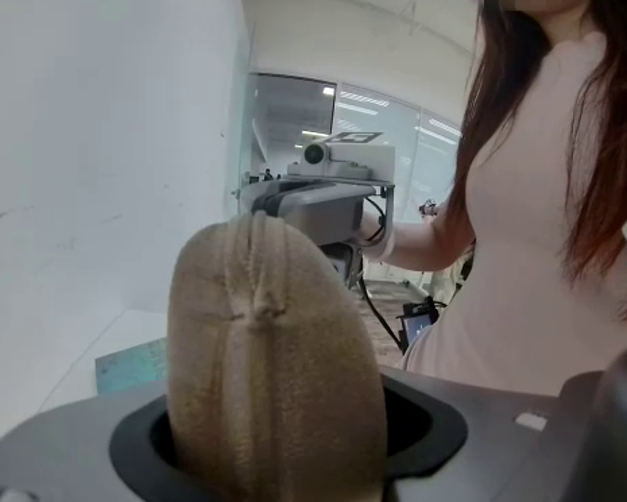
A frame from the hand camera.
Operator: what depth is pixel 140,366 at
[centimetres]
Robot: 24.0 centimetres, roughly.
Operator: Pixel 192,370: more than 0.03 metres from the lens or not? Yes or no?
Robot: Yes.
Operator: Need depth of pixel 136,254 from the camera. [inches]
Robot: Close to 19.0 inches.
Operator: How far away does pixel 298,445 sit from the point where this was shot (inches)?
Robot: It's about 2.1 inches away.
